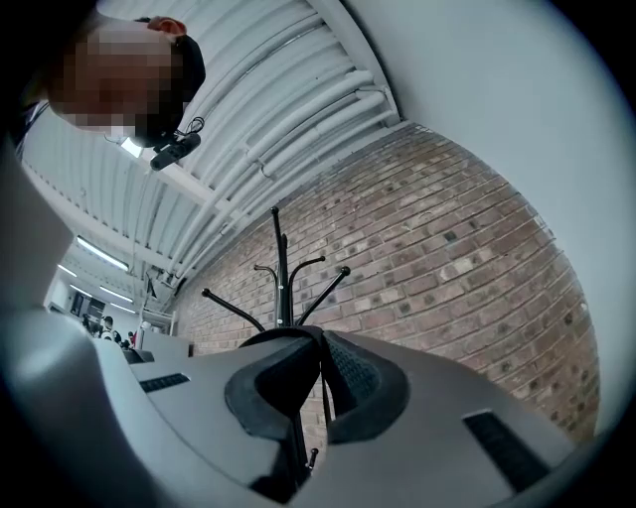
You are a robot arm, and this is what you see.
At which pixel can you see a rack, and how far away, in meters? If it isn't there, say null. column 281, row 274, 0.416 m
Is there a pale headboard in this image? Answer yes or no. No
